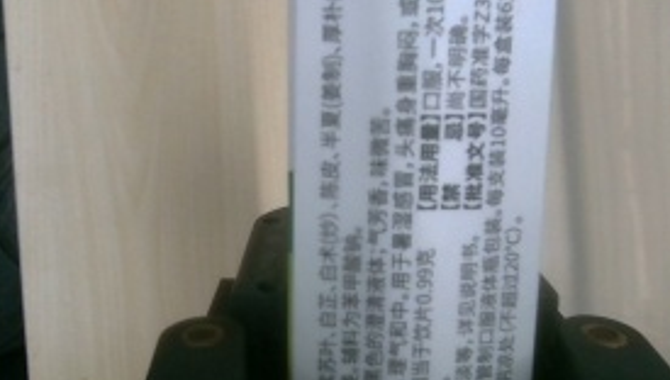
Of the surface at x=198, y=28 and the surface at x=201, y=364, which is a longer way from the camera?
=> The surface at x=198, y=28.
Please report the distance between the lens and the surface at x=254, y=200. No need to be exact. Spell it out.
=> Two hundred eighty-eight millimetres.
Verify: the surface at x=276, y=334 has smaller depth from the camera than the surface at x=654, y=215. True or false?
=> True.
the depth at the surface at x=659, y=347? No need to be exact. Spell it out.
=> Three hundred twelve millimetres.
i need the depth for the surface at x=93, y=23
No need to be exact. Spell it out.
=> Two hundred eighty millimetres.
